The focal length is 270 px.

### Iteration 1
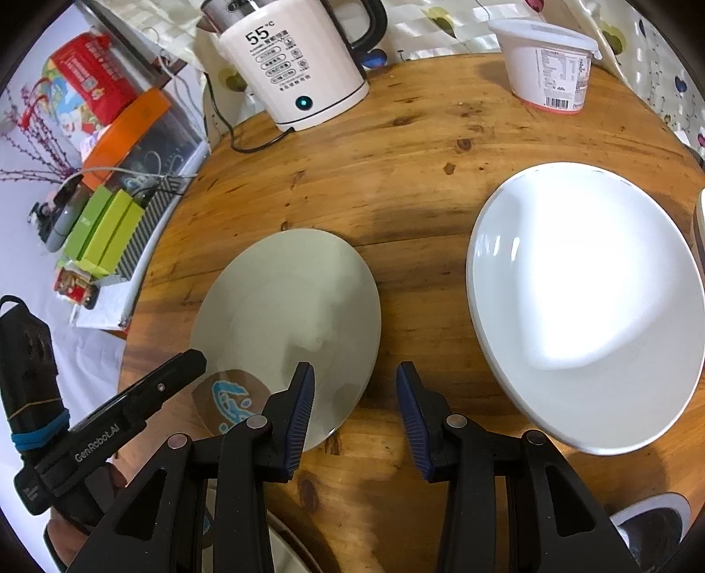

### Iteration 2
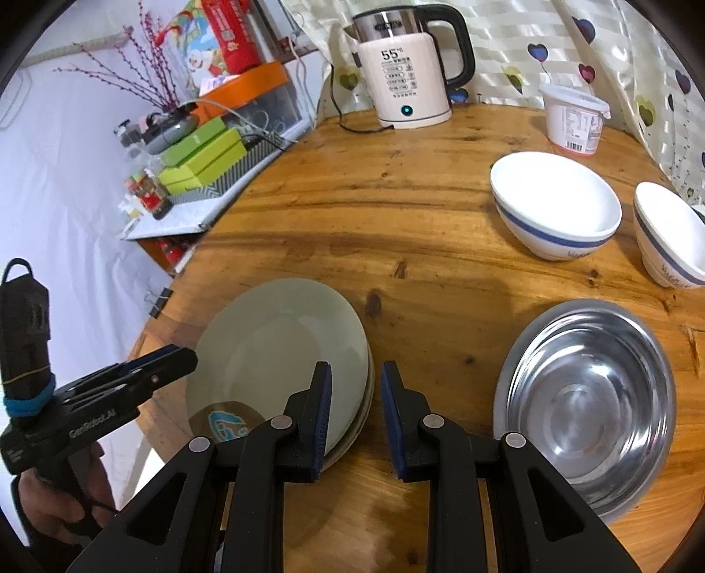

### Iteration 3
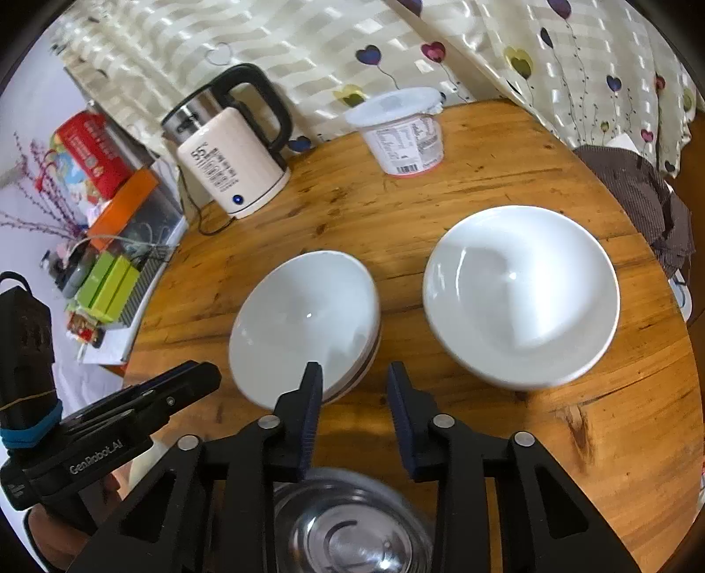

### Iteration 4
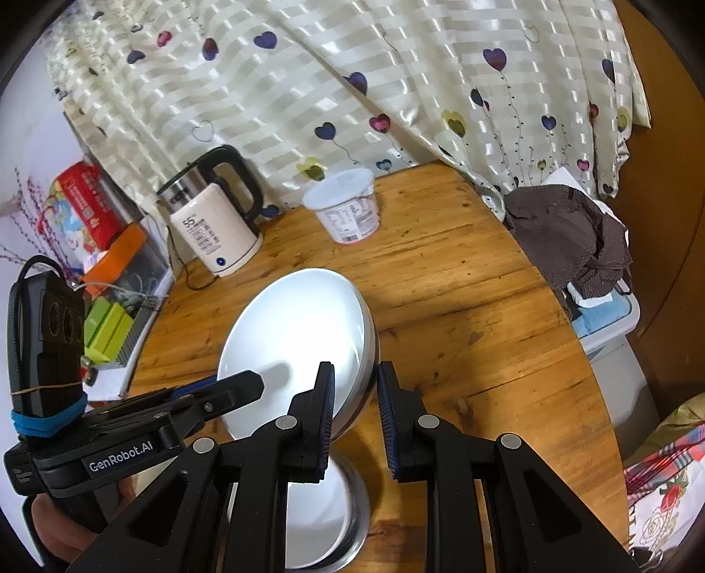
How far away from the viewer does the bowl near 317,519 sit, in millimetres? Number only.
177

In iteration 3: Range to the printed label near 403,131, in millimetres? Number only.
244

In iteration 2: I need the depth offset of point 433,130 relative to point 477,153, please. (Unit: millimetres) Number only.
77

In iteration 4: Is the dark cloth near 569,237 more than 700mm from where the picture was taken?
No

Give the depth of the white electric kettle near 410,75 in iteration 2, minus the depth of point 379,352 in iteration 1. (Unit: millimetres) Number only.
175

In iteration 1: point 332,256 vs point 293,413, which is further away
point 332,256

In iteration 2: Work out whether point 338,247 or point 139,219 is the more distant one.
point 139,219

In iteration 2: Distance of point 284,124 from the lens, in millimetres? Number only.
634

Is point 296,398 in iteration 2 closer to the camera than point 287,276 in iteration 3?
Yes

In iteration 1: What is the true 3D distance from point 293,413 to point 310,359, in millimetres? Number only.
65

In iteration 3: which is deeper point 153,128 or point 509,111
point 153,128

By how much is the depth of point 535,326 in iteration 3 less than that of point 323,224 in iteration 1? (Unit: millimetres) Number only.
61

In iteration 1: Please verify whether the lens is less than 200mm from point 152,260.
No

